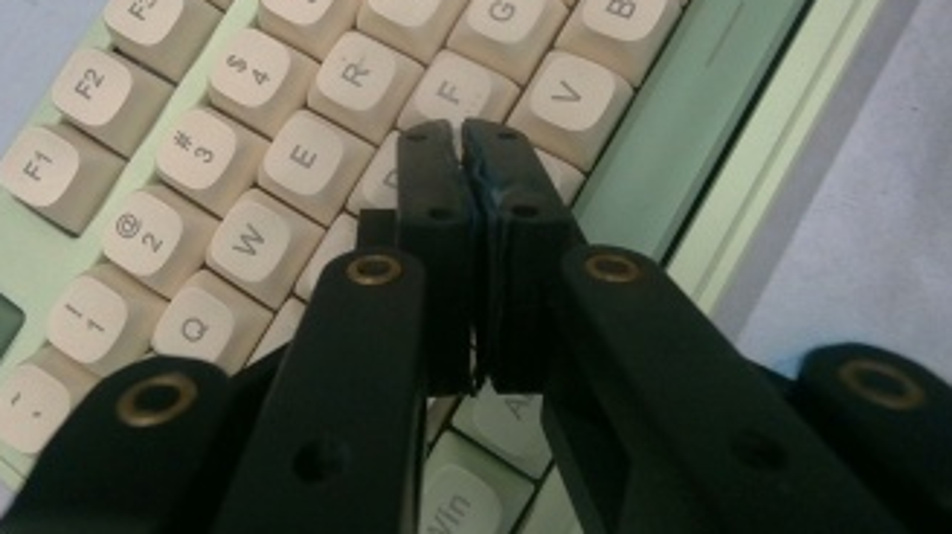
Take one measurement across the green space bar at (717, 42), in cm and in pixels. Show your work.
Physical span: about 2.1 cm
Edges: (681, 22), (764, 69)
Span in pixels = sqrt((764 - 681)^2 + (69 - 22)^2) = 95 px
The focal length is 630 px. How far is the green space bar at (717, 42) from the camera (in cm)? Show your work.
Distance from the camera = focal length * physical span / span in pixels = 630 * 2.1 / 95 = 13.9 cm
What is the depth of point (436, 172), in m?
0.105
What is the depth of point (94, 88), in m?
0.158
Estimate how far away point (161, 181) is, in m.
0.161
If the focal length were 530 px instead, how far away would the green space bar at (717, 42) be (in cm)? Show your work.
Distance from the camera = focal length * physical span / span in pixels = 530 * 2.1 / 95 = 11.7 cm
